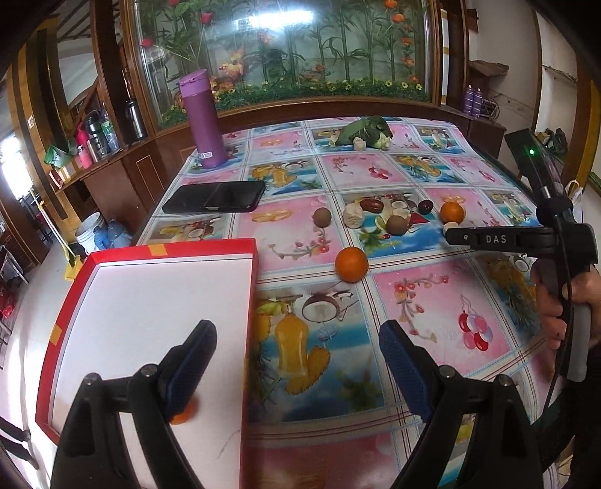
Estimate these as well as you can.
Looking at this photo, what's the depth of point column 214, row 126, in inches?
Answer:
16.0 in
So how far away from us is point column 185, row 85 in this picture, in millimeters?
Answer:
314 mm
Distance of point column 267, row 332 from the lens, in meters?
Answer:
0.198 m
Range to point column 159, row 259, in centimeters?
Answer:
25.1 cm
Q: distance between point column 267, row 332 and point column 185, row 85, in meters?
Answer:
0.459 m
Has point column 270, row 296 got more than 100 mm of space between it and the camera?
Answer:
yes
